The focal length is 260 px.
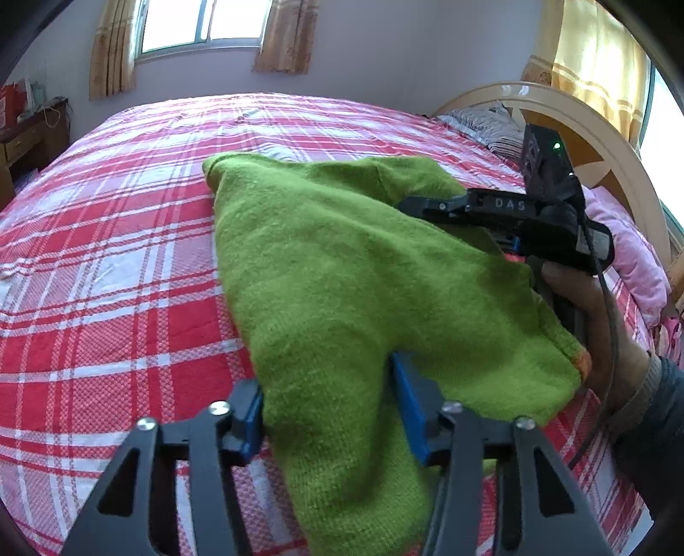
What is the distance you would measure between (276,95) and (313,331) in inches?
43.02

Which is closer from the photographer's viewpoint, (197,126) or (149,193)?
(149,193)

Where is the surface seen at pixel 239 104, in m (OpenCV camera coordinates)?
(-0.278, -0.547, 0.587)

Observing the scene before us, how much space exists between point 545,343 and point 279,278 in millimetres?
159

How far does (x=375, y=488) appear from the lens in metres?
0.076

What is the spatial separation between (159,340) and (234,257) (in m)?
0.068

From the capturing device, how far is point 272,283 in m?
0.112

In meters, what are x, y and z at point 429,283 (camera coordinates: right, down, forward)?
(0.050, -0.004, 0.130)

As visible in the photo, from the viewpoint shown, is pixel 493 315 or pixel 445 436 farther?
pixel 493 315

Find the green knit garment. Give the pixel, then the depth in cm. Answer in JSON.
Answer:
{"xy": [342, 273], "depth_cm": 11.5}

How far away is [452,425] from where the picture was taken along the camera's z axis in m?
0.066

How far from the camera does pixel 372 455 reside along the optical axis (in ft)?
0.271

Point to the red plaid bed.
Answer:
(107,256)

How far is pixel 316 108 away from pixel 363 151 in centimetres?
43.6

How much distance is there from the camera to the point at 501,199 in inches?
5.58

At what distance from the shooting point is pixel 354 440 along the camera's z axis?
8.1 cm

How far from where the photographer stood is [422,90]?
1.450 meters

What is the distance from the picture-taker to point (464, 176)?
0.413 metres

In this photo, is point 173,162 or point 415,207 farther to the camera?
point 173,162
